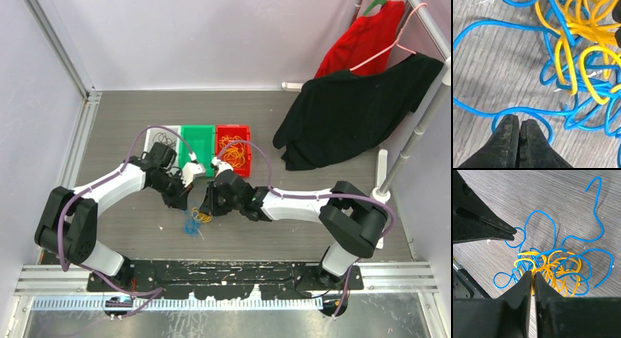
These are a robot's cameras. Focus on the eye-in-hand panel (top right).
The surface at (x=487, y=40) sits 0.172 meters from the camera.
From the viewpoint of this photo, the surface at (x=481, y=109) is 0.182 meters away.
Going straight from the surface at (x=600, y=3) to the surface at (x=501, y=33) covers 0.049 meters.
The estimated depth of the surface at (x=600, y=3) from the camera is 0.176 meters.
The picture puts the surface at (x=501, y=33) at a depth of 0.173 meters.
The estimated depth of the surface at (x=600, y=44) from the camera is 0.174 meters.
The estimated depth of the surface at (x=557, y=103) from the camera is 0.195 meters.
